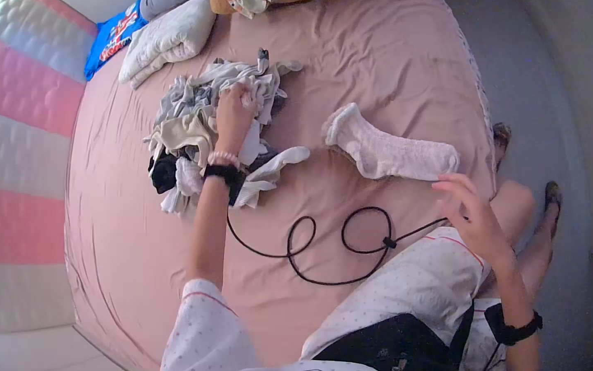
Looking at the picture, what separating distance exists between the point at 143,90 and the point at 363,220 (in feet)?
2.88

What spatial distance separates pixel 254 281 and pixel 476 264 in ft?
1.52

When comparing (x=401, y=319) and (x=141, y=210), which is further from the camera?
(x=141, y=210)

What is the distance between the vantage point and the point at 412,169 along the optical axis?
1.497ft

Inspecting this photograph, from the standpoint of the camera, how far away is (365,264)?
483 mm

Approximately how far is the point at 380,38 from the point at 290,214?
18.99 inches

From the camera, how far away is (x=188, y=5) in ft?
2.15

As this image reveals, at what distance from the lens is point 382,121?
19.64 inches

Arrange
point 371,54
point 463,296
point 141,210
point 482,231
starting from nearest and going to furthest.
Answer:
point 482,231 → point 463,296 → point 371,54 → point 141,210

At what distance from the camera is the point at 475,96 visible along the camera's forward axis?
44.7 cm

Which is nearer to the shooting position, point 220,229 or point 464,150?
point 220,229

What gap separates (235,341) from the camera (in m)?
0.25

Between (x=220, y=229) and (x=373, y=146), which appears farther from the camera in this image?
(x=373, y=146)

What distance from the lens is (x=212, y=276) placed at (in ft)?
1.25

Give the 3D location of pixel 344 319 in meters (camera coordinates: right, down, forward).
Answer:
(0.078, 0.232, 0.388)

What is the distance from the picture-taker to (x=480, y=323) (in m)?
0.32

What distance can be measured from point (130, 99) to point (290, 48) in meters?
0.67

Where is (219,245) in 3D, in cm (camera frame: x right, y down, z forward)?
(-12.6, 9.7, 39.0)

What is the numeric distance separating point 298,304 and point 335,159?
330 millimetres

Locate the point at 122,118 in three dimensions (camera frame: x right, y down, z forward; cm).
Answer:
(-69.3, -25.6, 80.3)

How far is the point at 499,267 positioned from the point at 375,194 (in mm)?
286

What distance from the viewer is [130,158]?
0.75 metres

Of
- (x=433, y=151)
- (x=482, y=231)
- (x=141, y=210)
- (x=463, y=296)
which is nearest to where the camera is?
(x=482, y=231)
